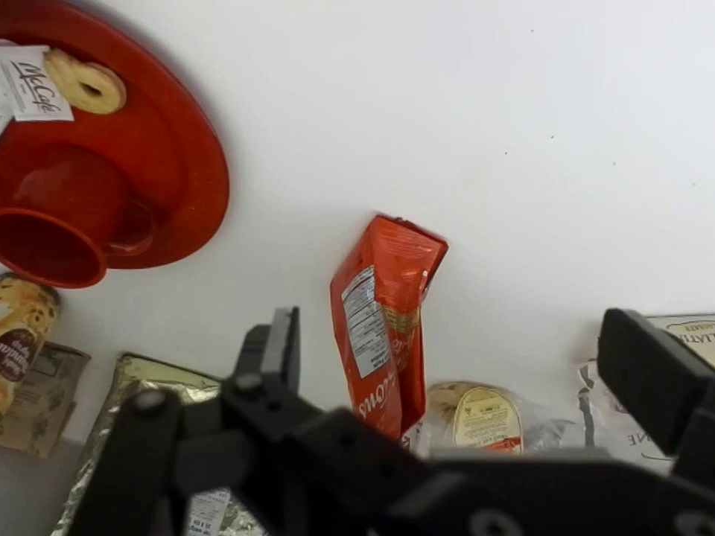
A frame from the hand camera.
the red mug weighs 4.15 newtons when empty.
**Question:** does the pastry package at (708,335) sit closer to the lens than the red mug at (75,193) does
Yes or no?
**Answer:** No.

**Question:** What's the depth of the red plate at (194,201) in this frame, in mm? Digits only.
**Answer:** 449

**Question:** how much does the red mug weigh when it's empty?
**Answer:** 4.15 newtons

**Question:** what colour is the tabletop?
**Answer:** white

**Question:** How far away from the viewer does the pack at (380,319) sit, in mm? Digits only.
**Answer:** 434

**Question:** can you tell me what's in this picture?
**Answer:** a black gripper is over a white table with several food packages, plus a red plate holding a red mug, a ring-shaped cookie and a mccafé packet.

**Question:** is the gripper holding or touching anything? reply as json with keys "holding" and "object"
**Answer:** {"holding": false, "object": null}

